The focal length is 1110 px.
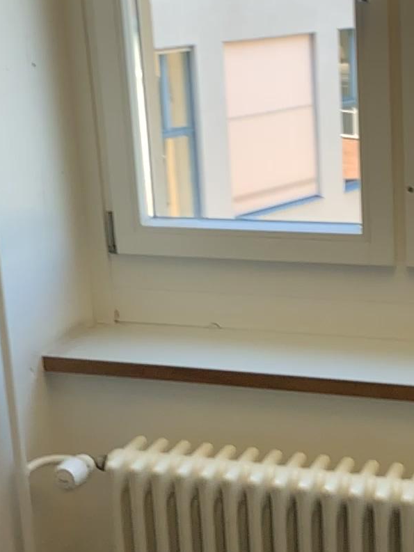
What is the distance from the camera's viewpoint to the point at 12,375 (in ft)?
7.18

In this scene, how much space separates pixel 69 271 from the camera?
2.32 meters

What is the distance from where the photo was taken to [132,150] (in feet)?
7.51

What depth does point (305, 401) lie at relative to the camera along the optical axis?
2.05m

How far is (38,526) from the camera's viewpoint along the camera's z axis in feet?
7.51

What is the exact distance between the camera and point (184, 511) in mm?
2032

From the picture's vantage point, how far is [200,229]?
7.49ft

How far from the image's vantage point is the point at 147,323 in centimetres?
232
